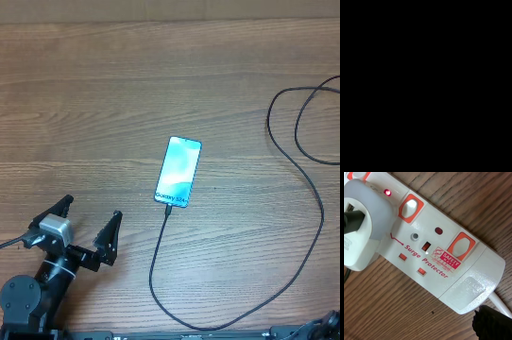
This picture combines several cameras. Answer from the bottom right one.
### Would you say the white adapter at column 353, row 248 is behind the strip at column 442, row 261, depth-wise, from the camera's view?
Nope.

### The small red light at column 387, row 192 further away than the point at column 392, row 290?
Nope.

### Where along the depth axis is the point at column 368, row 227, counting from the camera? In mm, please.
Roughly 101 mm.

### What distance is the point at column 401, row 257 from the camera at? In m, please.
Roughly 0.142 m.

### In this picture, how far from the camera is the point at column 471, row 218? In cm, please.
Roughly 15.0 cm.

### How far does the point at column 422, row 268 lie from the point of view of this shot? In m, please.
Roughly 0.143 m.

